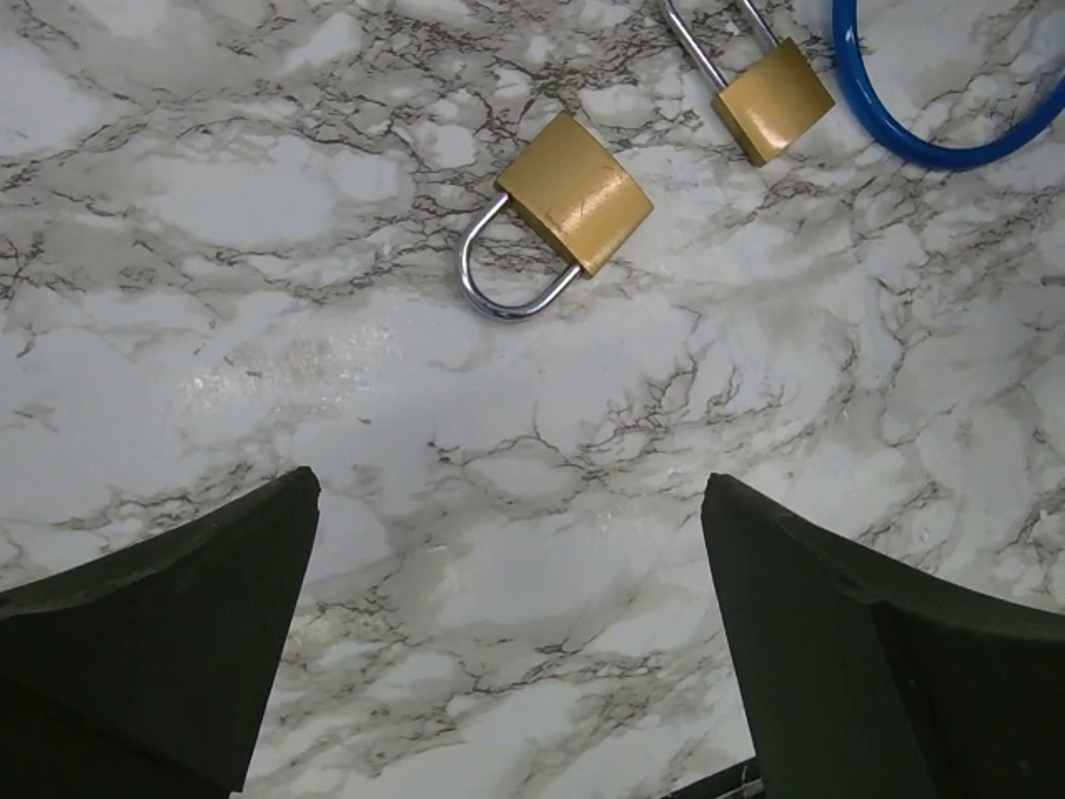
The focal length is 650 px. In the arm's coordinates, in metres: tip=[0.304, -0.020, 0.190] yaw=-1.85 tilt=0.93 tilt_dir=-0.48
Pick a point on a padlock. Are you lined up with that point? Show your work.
Padlock: at (571, 190)
Going straight down, the gripper lands at: (434, 456)
Gap right in the picture ≈ 0.063 m
Gap up in the picture ≈ 0.127 m
Picture right, in the arm's axes = (cos(yaw), sin(yaw)) = (cos(-1.85), sin(-1.85)) = (-0.276, -0.961)
Picture up, in the arm's axes = (-sin(yaw), cos(yaw)) = (0.961, -0.276)
Move = gap right × picture right + gap up × picture up = 0.063 × (-0.276, -0.961) + 0.127 × (0.961, -0.276) = (0.105, -0.096) m
New position = tip + move = (0.304, -0.020) + (0.105, -0.096) = (0.409, -0.116) m
Length of the move = √(0.105² + (-0.096)²) = 0.142 m
Lined up (within 0.02 m)? 0.142 ≥ 0.02, so no
